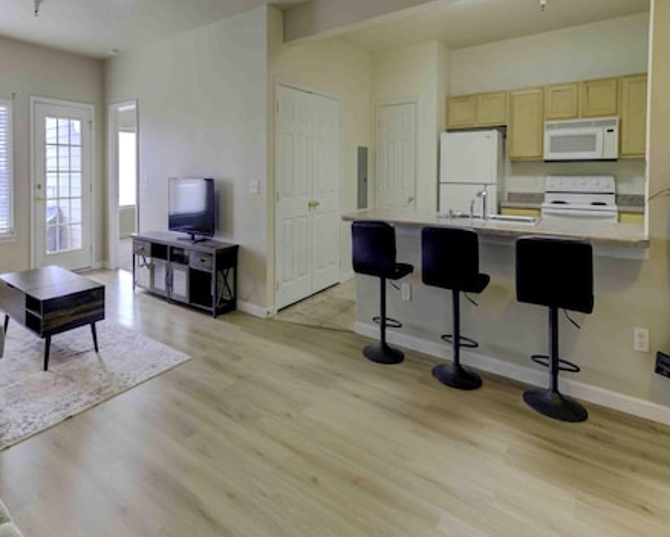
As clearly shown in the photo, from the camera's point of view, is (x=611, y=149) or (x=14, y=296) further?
(x=611, y=149)

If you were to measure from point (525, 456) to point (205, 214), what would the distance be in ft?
11.0

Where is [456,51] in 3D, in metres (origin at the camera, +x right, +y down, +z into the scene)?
(1.54, -2.84, 5.67)

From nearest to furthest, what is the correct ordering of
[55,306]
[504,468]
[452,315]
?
[504,468] < [55,306] < [452,315]

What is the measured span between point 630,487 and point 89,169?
6237mm

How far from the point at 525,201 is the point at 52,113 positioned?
6038 mm

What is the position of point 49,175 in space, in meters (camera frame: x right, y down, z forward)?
(-3.71, -1.21, 5.12)

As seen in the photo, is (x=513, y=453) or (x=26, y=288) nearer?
(x=513, y=453)

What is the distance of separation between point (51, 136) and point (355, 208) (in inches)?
160

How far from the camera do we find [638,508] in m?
2.06

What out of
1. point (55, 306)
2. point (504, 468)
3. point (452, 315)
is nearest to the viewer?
point (504, 468)

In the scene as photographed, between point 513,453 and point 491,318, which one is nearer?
point 513,453

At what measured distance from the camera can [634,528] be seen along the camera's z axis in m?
1.95

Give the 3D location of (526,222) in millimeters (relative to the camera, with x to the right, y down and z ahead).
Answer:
(1322, -343, 3248)

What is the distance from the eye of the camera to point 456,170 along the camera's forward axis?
5.44 m

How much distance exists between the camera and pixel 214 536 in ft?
5.60

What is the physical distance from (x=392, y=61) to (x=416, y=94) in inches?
21.6

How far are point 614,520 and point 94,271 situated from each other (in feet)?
19.5

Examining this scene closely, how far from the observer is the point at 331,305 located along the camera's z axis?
4675 mm

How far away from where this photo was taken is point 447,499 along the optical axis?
6.63 ft

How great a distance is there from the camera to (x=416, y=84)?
5.42 m

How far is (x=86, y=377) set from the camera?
2807mm

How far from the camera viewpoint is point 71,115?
17.2 feet
